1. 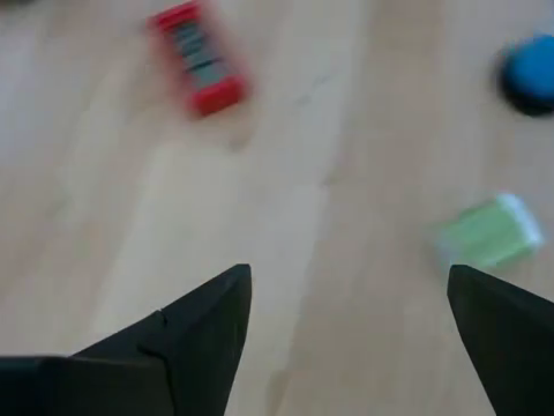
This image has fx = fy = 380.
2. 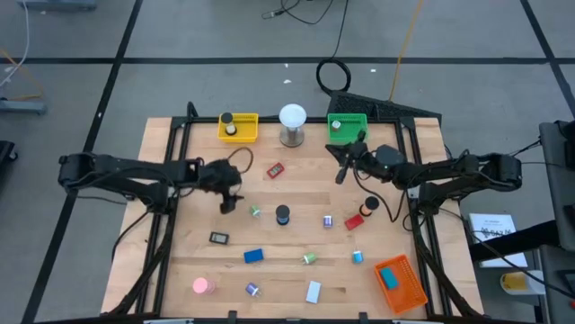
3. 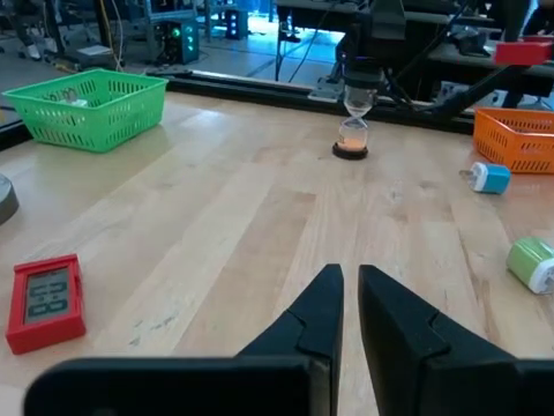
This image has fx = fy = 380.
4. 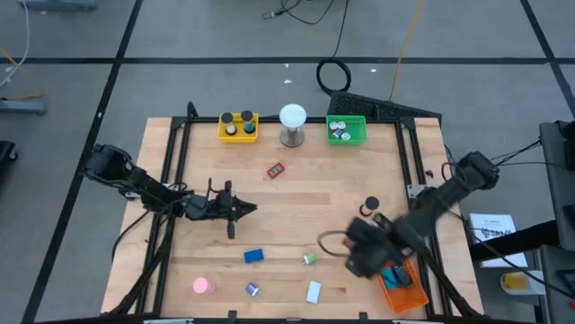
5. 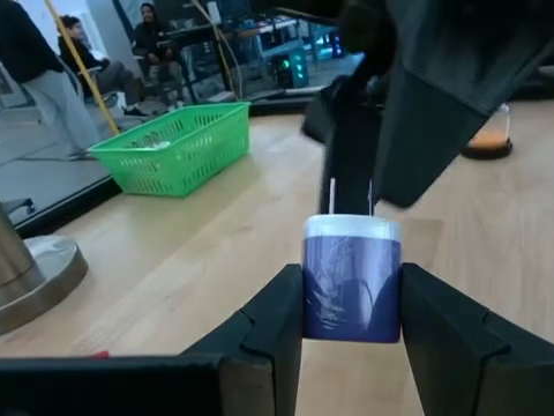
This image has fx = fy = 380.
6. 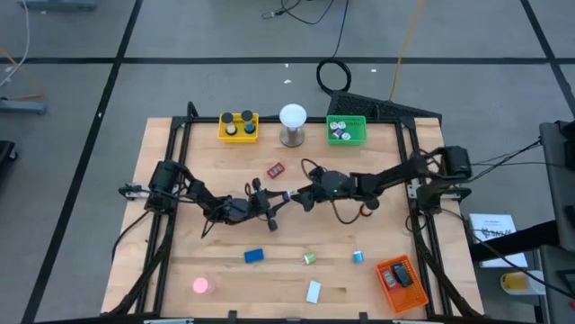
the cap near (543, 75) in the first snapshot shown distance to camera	17.9 cm
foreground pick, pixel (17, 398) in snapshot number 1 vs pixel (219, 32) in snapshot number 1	pixel (17, 398) in snapshot number 1
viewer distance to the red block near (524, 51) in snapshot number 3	29.8 cm
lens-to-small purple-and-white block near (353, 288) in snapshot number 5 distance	9.8 cm
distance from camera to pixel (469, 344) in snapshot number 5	6.1 cm
